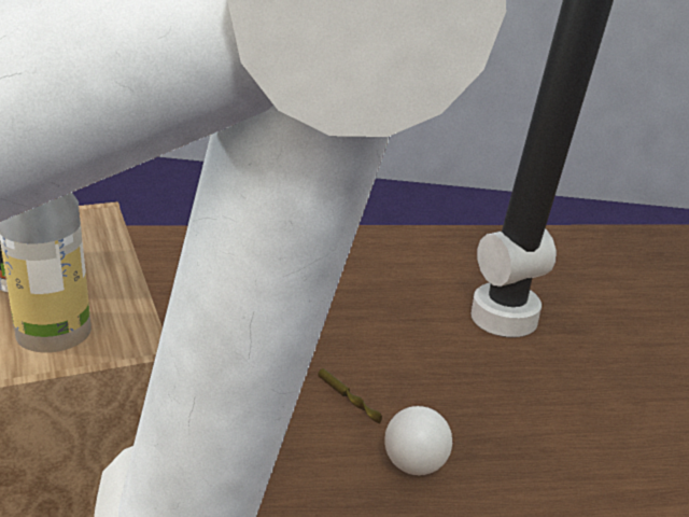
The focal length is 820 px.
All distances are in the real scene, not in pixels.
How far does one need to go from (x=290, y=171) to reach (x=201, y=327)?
85mm

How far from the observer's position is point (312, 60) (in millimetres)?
281

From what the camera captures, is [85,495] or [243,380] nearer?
[243,380]

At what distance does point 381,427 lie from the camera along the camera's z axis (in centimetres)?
83.7

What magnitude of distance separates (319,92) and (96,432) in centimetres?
45.3

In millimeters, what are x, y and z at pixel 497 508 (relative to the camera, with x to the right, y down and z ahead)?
(140, 228, 749)

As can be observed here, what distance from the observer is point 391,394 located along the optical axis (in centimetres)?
88.4

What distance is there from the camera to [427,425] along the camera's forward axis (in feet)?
2.463

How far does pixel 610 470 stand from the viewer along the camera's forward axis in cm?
80.4

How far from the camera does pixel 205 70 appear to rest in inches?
11.03

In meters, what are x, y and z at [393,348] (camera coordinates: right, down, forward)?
(0.057, 0.105, 0.960)

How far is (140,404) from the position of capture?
651mm

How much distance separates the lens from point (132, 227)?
1.182 meters

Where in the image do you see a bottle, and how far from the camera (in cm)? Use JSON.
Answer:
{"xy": [46, 276], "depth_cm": 60.6}

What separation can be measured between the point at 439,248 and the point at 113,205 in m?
0.500

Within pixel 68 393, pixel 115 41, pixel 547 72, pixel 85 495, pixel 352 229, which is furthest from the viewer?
pixel 547 72

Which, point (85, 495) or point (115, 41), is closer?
point (115, 41)

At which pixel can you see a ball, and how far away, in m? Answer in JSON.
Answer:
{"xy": [418, 441], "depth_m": 0.744}

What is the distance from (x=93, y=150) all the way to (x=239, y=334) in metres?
0.106
